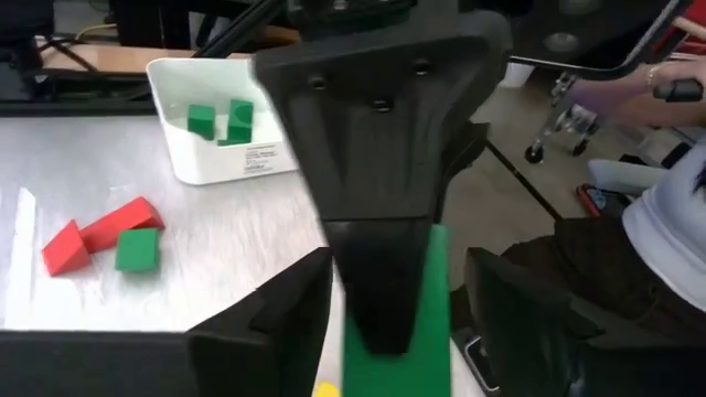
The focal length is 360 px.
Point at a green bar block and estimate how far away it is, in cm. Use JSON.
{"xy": [138, 240], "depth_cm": 31.2}
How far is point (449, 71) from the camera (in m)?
0.083
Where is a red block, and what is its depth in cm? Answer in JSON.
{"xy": [67, 257], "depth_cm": 29.2}
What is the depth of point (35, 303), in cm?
27.8
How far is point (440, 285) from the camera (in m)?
0.098
